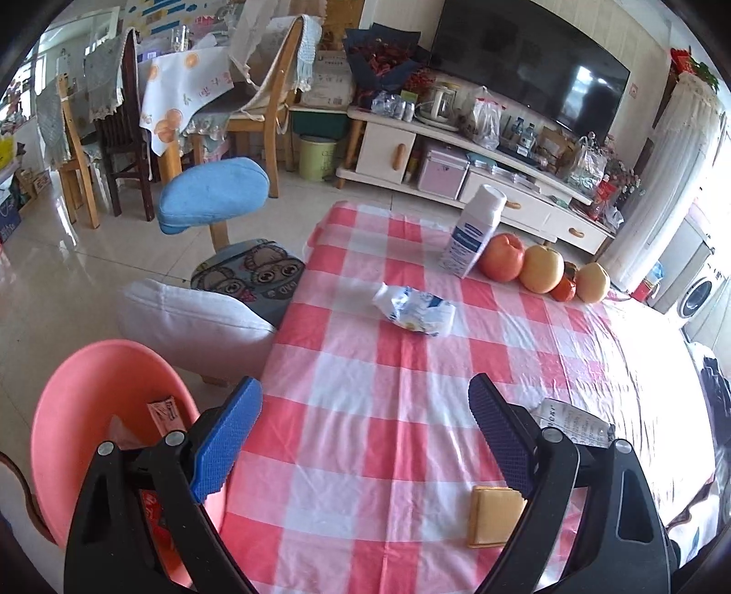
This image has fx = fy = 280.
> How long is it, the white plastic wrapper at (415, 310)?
8.9 cm
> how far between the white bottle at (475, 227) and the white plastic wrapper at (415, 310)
13.9 cm
